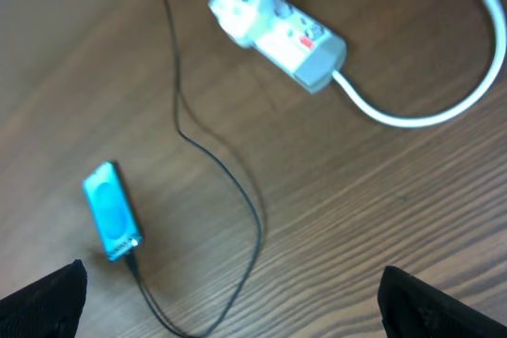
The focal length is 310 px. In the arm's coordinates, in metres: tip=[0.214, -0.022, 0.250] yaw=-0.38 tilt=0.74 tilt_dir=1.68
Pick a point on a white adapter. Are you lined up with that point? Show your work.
White adapter: at (266, 24)
Spot straight below the gripper: (329, 247)
Error right in the image ≈ -0.059 m
Error up in the image ≈ 0.271 m
Image right, in the arm's axes = (cos(yaw), sin(yaw)) = (cos(-0.38), sin(-0.38)) = (0.929, -0.371)
Image up, in the arm's axes = (-sin(yaw), cos(yaw)) = (0.371, 0.929)
Move = error right * image right + error up * image up = -0.059 * (0.929, -0.371) + 0.271 * (0.371, 0.929) = (0.046, 0.274) m
New position = tip + move = (0.214, -0.022) + (0.046, 0.274) = (0.260, 0.252) m
Length of the move = sqrt(0.046^2 + 0.274^2) = 0.278 m
Lined up (within 0.02 m)? 0.278 >= 0.02, so no
